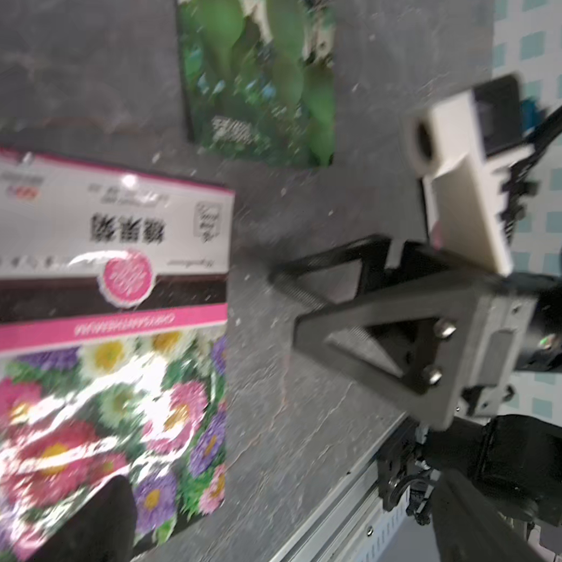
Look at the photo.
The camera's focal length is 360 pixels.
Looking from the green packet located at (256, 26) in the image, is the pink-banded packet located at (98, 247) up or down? down
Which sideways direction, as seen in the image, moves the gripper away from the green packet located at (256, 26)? right
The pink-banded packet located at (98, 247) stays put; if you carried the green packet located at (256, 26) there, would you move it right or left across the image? left
